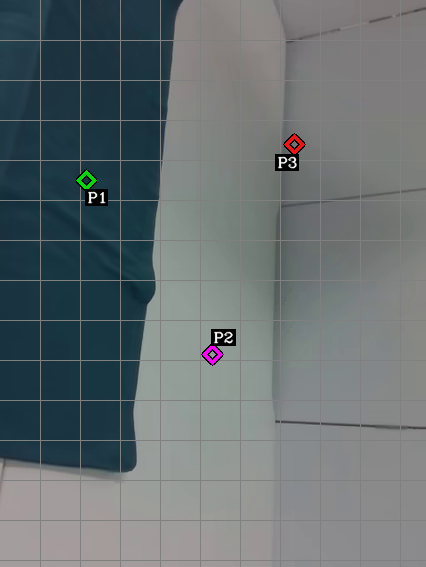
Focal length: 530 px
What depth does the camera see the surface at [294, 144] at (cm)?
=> 103.2 centimeters
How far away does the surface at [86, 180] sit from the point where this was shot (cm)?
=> 44.4 centimeters
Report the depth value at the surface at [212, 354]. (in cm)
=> 67.6 centimeters
